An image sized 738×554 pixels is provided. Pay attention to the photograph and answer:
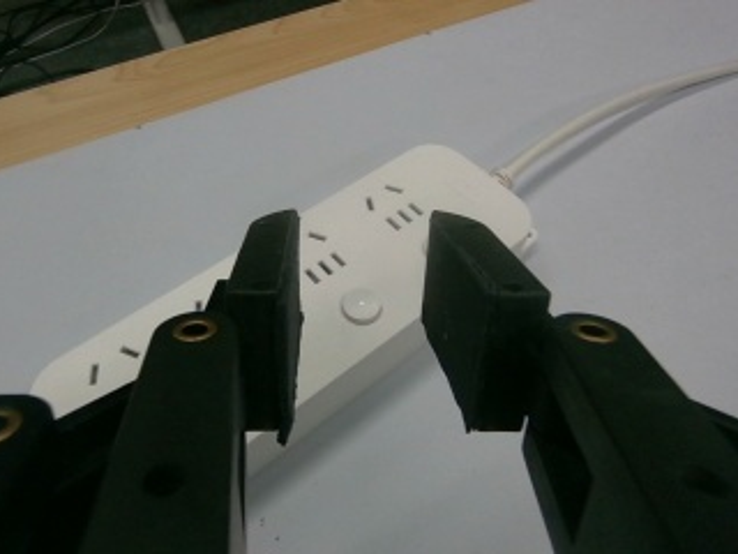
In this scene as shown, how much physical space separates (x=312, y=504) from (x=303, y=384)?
4.5cm

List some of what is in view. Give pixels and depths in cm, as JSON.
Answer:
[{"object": "white power strip", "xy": [324, 271], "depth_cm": 19.3}]

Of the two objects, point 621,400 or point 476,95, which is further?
point 476,95

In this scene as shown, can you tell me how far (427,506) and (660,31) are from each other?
357 millimetres

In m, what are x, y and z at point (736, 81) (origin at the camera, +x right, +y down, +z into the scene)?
(0.229, -0.122, 0.331)

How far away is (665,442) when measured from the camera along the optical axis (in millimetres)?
59

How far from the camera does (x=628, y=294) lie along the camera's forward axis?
0.780ft

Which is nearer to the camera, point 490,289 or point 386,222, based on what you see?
point 490,289

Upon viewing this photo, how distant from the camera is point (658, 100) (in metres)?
0.318

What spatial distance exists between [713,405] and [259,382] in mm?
203

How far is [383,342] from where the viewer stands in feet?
0.586

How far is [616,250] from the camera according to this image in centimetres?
25.2

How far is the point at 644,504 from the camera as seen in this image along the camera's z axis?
52 mm

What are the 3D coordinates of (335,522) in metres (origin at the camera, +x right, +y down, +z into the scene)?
(-0.012, 0.086, 0.174)

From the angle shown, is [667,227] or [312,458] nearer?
[312,458]

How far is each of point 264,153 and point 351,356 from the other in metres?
0.146

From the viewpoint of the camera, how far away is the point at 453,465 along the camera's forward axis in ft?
0.623

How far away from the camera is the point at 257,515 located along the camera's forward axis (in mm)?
173
